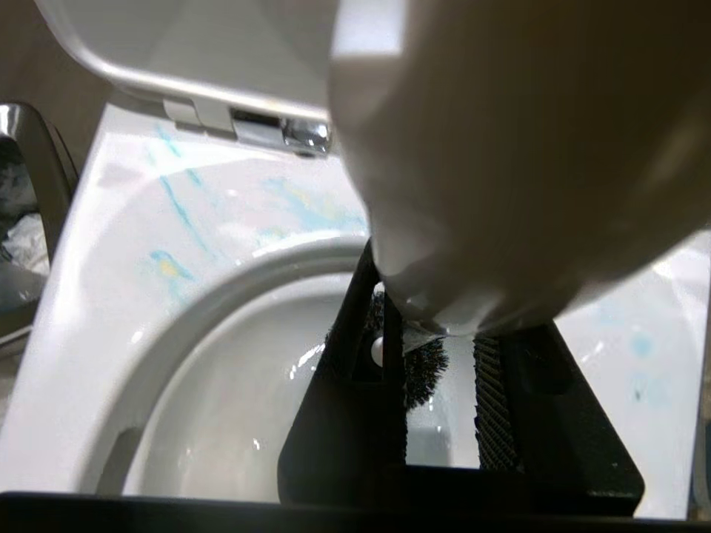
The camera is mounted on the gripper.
Prompt: Camera-to-spot at pixel <329, 200> range, in m?
Response: 0.294

Prompt: closer one? the spot at pixel <175, 198> / the spot at pixel <577, 392>
Response: spot at pixel <577, 392>

Prompt: How far into the scene is the spot at pixel <86, 412>, counting from the camera, in m?
Response: 0.264

Prompt: Compare the depth of the spot at pixel <35, 152> and the spot at pixel <154, 369>; which is closer to the camera?
Response: spot at pixel <154, 369>

Prompt: From the spot at pixel <86, 412>, how far is the spot at pixel <655, 391>, in m?
Response: 0.321

Prompt: distance from camera to the spot at pixel <655, 391>, in m?
Response: 0.270

Prompt: Calculate the distance from the spot at pixel <577, 392> to the spot at pixel <35, 152>. Answer in m.
Response: 0.496

